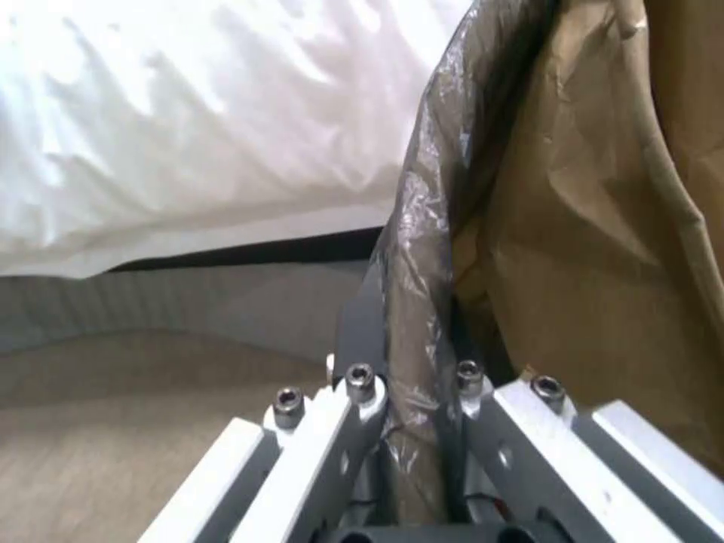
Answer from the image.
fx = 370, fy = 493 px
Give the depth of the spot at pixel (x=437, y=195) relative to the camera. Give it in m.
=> The depth is 0.122 m.
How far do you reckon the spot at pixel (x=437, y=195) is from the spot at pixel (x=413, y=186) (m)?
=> Looks like 0.008 m.
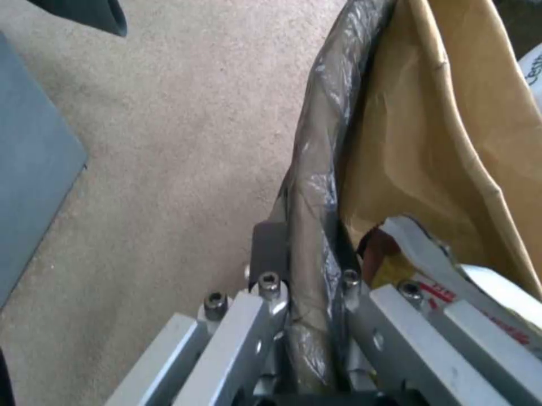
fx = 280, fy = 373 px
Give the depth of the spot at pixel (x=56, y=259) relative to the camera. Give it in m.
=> The depth is 0.338 m.
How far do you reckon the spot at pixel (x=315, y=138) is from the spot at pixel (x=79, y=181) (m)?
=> Looks like 0.363 m.
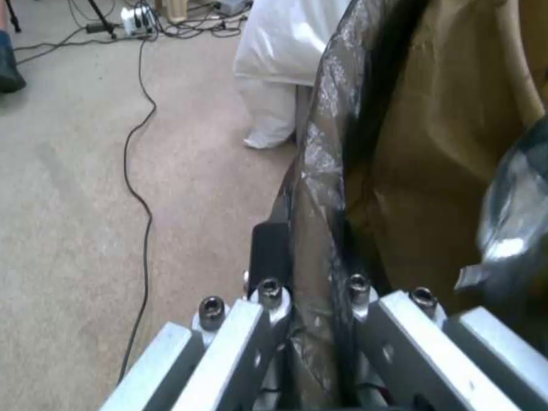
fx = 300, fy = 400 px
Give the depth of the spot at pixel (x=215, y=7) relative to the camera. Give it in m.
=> The depth is 1.943 m.
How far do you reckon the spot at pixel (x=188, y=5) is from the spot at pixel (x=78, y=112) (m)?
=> Looks like 1.028 m.
